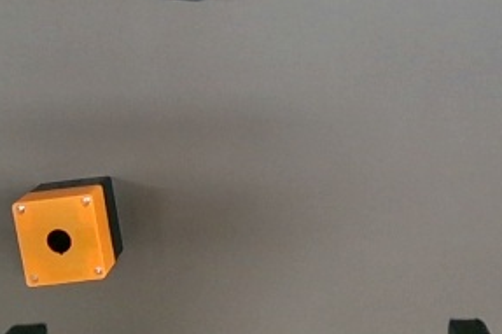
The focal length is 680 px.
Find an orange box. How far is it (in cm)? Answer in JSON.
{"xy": [67, 222], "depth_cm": 59.5}
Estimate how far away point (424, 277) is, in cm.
66.5
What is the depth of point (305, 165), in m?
0.650
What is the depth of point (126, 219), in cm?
66.0
